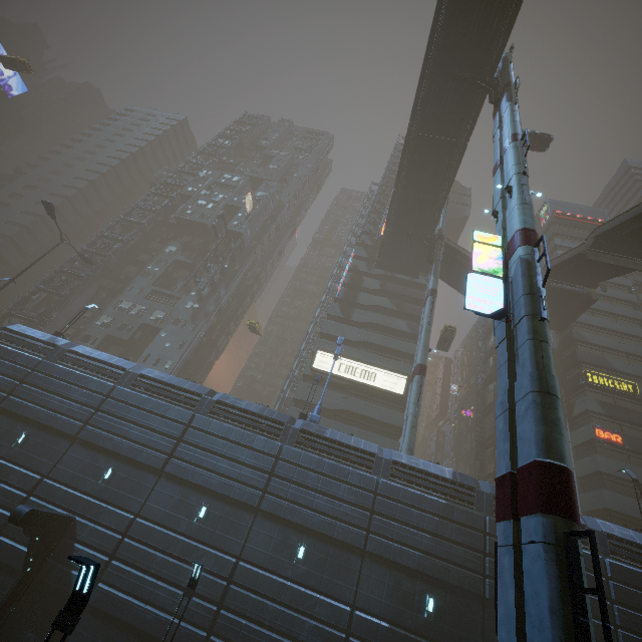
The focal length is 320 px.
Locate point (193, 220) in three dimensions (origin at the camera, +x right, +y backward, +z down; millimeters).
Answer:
(-20183, -50656, -15909)

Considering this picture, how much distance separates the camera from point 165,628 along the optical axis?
14.5m

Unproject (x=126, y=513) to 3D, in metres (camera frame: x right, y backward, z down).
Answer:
(-10.46, -17.30, 10.35)

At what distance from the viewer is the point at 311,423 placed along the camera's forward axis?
21.4 metres

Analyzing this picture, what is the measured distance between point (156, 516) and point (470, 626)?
54.1 feet

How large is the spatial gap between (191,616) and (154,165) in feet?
279

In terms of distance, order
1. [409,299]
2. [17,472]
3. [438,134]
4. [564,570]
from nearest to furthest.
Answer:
[564,570], [17,472], [438,134], [409,299]

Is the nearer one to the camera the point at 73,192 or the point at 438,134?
the point at 438,134

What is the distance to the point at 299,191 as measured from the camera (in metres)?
64.6

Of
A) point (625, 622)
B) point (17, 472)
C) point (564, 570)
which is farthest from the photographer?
point (17, 472)

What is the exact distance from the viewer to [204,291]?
4581 cm

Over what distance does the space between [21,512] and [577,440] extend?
1689 inches

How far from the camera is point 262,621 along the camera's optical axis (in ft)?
48.5

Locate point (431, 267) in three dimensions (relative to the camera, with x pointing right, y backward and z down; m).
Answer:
(12.26, -35.50, -5.94)

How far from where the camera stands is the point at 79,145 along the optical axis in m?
69.5

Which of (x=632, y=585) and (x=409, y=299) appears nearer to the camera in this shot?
(x=632, y=585)

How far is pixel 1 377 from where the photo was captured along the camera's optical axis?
70.5 ft

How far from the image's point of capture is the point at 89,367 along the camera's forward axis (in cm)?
2267

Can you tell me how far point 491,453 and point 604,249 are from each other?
23516mm

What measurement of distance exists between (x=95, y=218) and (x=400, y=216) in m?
62.8

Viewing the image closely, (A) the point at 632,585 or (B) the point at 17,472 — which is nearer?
(A) the point at 632,585

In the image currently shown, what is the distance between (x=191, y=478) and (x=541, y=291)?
19176 millimetres

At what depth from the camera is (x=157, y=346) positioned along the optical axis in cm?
3994
